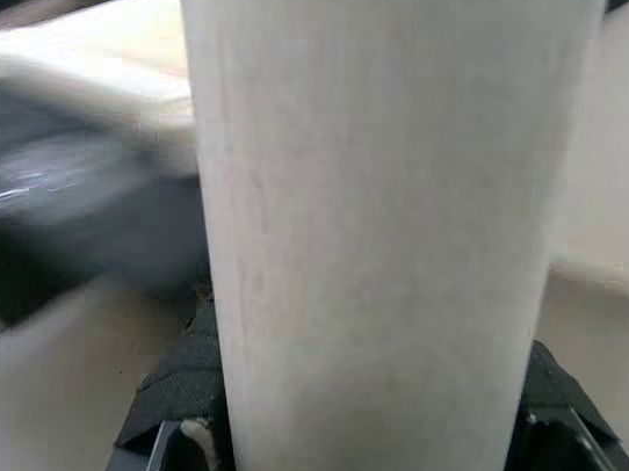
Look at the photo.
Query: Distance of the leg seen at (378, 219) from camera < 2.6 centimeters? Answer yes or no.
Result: No
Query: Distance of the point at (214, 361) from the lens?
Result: The distance between the lens and the point at (214, 361) is 6.7 centimeters.
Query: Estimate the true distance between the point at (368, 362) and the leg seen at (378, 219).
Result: The distance of the point at (368, 362) from the leg seen at (378, 219) is about 1.6 centimeters.
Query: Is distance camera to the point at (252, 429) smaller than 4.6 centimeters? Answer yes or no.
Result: No
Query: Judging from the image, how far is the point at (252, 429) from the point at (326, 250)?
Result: The distance from the point at (252, 429) to the point at (326, 250) is 2.5 centimeters.
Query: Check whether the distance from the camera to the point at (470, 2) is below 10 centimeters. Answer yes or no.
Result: Yes
